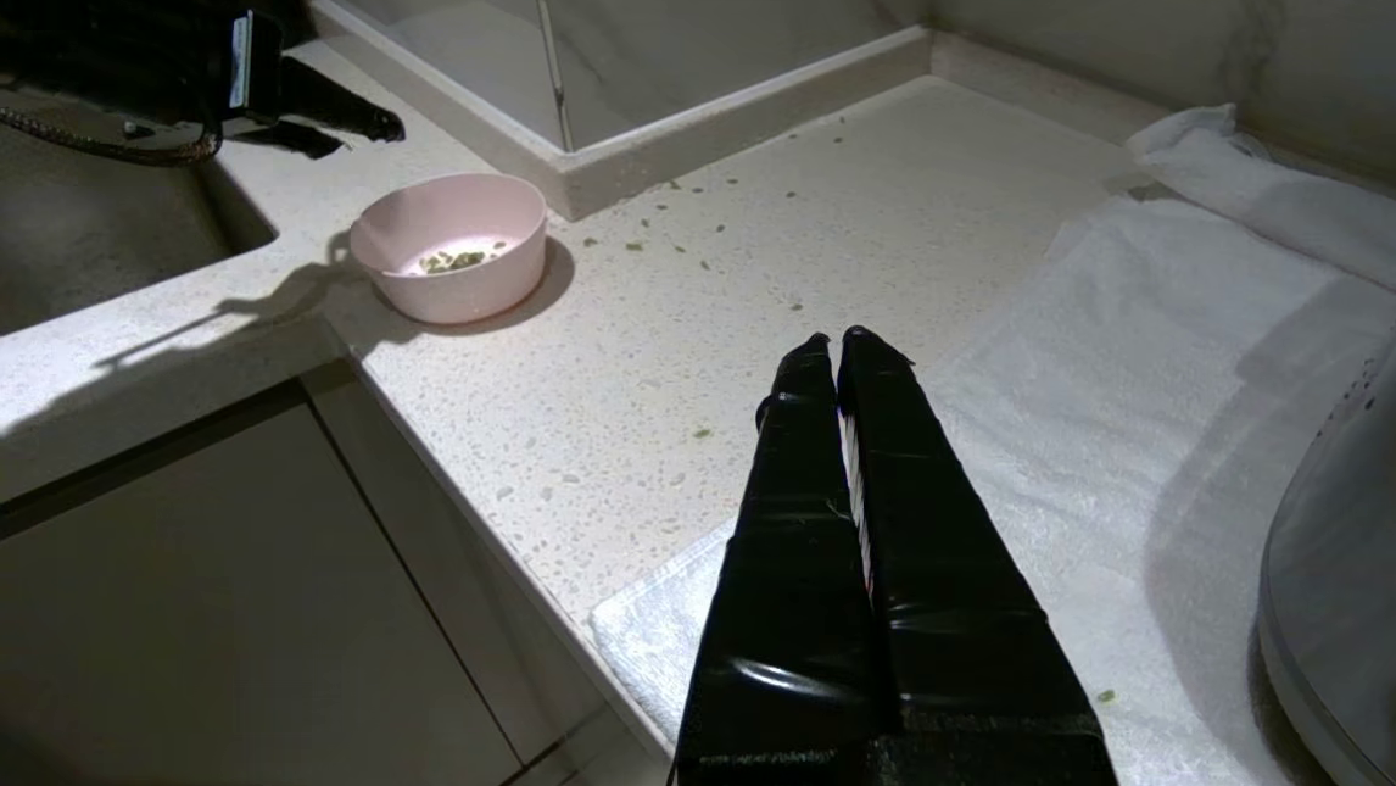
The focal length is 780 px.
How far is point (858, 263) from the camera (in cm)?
54.1
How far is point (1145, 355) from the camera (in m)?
0.46
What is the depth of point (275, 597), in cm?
61.3
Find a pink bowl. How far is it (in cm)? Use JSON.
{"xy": [441, 212], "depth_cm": 54.4}
